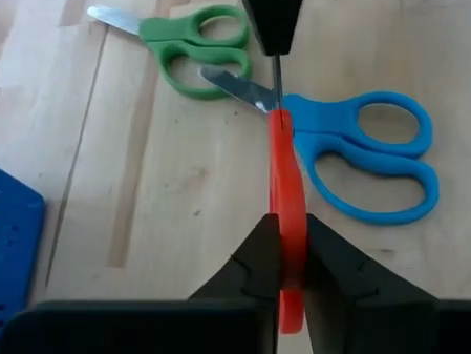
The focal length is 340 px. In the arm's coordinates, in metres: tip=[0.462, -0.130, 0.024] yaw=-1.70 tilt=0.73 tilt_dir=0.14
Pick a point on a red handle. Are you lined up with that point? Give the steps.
Red handle: at (283, 228)
Where the gripper would land, going straight down: (289, 227)
Error right in the picture ≈ 0.002 m
Error up in the picture ≈ -0.004 m
Picture right, in the arm's axes = (cos(yaw), sin(yaw)) = (cos(-1.70), sin(-1.70)) = (-0.129, -0.992)
Picture up, in the arm's axes = (-sin(yaw), cos(yaw)) = (0.992, -0.129)
Move = error right × picture right + error up × picture up = 0.002 × (-0.129, -0.992) + (-0.004) × (0.992, -0.129) = (-0.004, -0.001) m
Goal = tip + move = (0.462, -0.130) + (-0.004, -0.001) = (0.458, -0.131) m
Length of the move = √((-0.004)² + (-0.001)²) = 0.004 m
Lined up (within 0.02 m)? 0.004 < 0.02, so yes
